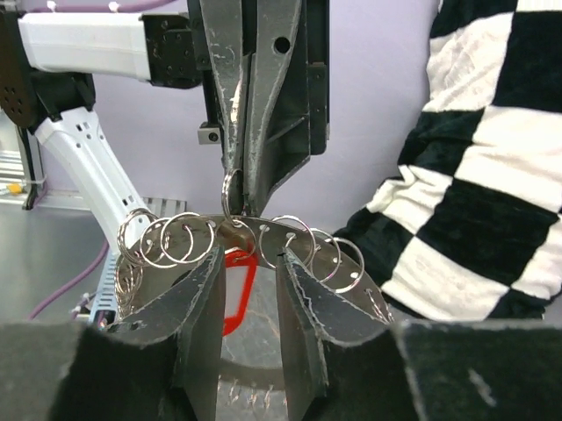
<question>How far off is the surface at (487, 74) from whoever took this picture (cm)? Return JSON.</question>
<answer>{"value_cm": 62.6}</answer>
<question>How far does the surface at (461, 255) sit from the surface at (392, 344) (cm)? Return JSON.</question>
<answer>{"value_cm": 66.1}</answer>
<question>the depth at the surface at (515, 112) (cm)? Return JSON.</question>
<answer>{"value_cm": 60.8}</answer>
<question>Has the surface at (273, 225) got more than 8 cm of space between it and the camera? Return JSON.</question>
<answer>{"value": true}</answer>
